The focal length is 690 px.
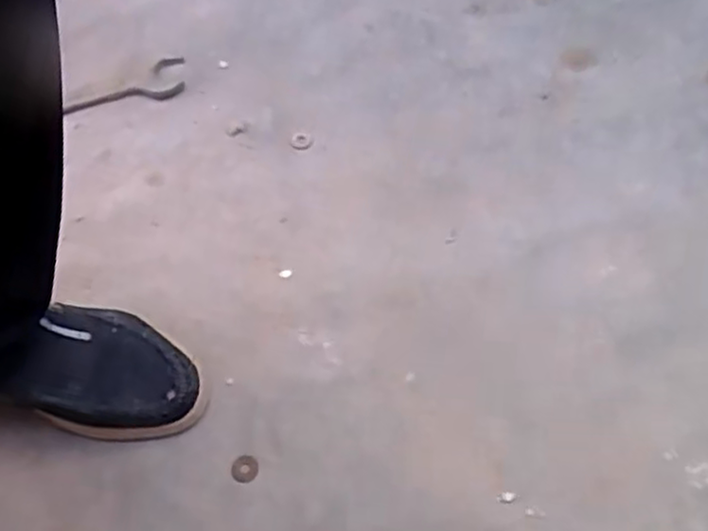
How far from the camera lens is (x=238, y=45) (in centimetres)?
77.3

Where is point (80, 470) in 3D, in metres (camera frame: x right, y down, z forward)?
(-0.215, 0.162, 0.550)

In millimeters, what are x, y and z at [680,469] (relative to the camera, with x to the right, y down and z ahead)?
(262, 164, 553)

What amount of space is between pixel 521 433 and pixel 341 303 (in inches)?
7.56

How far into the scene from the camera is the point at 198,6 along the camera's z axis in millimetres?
807

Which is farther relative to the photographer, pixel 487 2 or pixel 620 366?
pixel 487 2

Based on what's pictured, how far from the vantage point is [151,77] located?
0.75 metres

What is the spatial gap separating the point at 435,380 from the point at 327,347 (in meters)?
0.10

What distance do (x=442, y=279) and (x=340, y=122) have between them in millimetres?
201

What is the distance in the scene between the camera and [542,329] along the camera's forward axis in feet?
2.00

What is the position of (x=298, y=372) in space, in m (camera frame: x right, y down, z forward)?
(-0.048, 0.092, 0.600)

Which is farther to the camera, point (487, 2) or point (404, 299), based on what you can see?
point (487, 2)

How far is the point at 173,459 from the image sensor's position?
55.9cm

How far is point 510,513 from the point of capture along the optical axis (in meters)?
0.54

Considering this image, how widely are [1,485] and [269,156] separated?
374 mm

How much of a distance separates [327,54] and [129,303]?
339 mm

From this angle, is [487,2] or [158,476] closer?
[158,476]

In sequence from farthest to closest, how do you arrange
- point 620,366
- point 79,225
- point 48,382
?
1. point 79,225
2. point 620,366
3. point 48,382

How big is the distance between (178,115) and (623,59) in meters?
0.48

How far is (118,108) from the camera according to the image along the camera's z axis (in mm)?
727

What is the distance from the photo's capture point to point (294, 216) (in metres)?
0.67

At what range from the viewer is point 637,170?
2.211ft

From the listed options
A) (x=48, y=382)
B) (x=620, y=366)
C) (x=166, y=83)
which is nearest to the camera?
(x=48, y=382)
